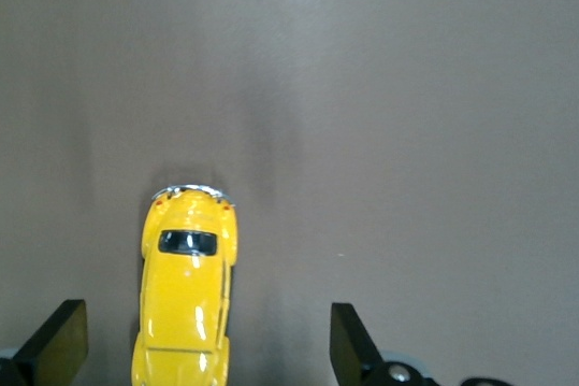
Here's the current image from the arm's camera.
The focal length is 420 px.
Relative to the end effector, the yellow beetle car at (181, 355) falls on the left.
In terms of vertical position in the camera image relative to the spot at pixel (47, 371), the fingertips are further up.
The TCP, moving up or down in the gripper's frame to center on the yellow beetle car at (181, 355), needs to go 26 millimetres down.
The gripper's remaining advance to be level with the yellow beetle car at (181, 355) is 12 millimetres.
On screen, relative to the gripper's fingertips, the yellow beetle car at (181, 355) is lower.
